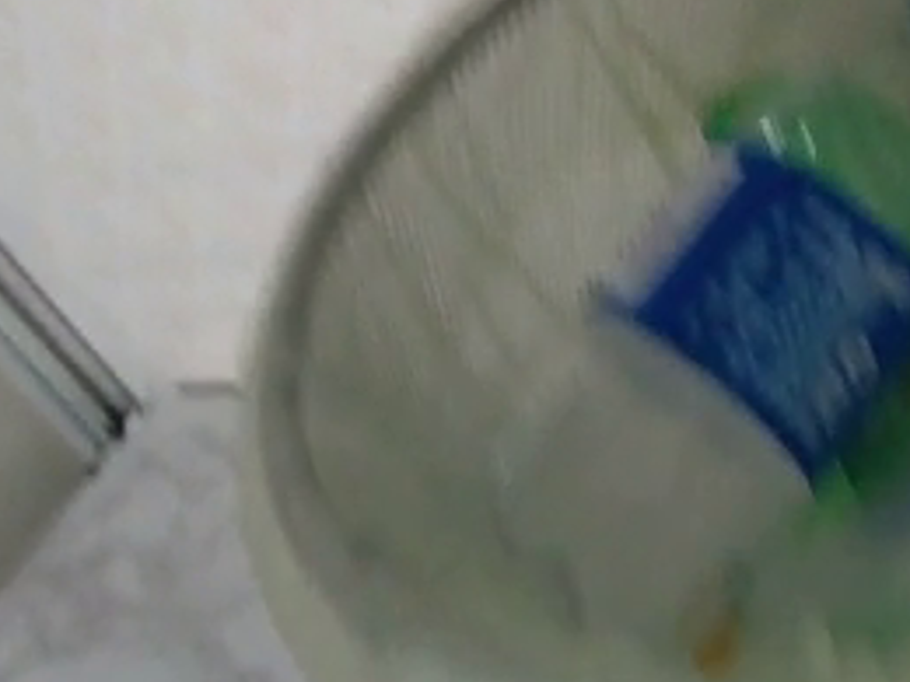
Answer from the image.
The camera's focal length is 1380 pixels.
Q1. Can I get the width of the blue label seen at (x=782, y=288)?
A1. I'd say 44 millimetres.

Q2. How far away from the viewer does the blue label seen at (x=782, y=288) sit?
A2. Somewhere near 236 millimetres.

